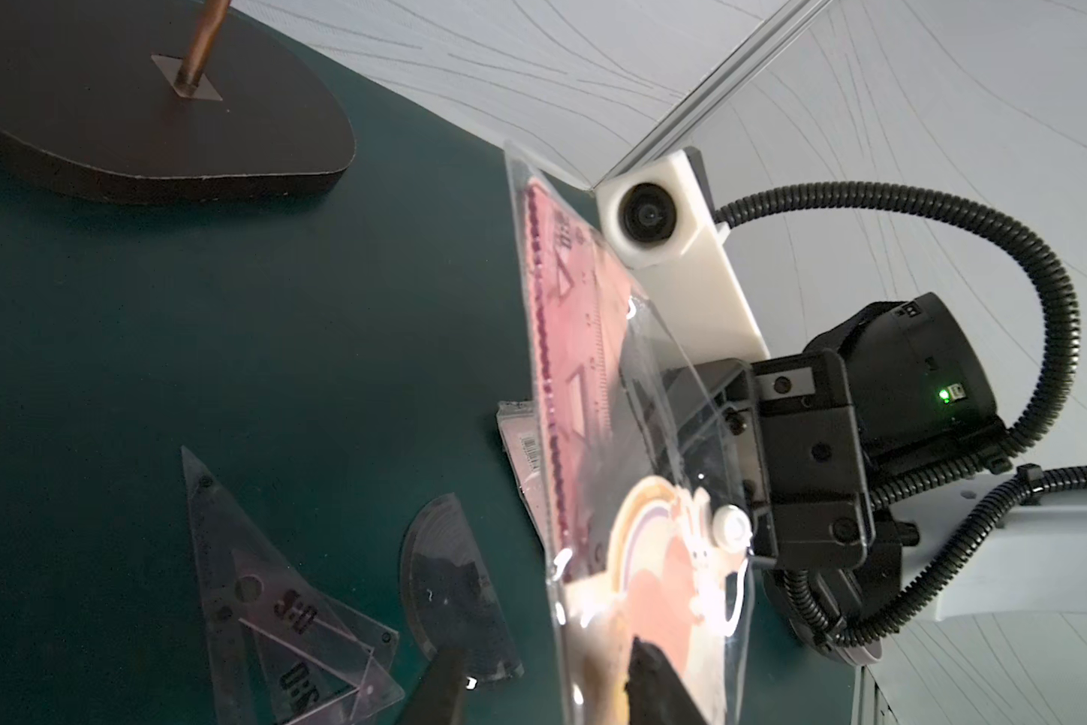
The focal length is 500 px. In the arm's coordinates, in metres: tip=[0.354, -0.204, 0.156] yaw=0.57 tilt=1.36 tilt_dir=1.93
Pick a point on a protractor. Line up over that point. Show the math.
Protractor: pixel (454, 590)
Going straight down, the gripper lands at: (552, 675)
Offset right in the picture: about 0.069 m, ignoring height (the point only appears left of the landing spot because of the viewpoint)
Offset up in the picture: about 0.088 m
Picture right, in the arm's axes = (cos(yaw), sin(yaw)) = (cos(0.57), sin(0.57)) = (0.842, 0.540)
Picture up, in the arm's axes = (-sin(yaw), cos(yaw)) = (-0.540, 0.842)
Move = offset right * picture right + offset up * picture up = 0.069 * (0.842, 0.540) + 0.088 * (-0.540, 0.842) = (0.011, 0.111) m
Target = tip + move = (0.354, -0.204) + (0.011, 0.111) = (0.365, -0.093) m
Length of the move = sqrt(0.011^2 + 0.111^2) = 0.112 m
Lined up before moving (within 0.02 m)? 0.112 >= 0.02, so no
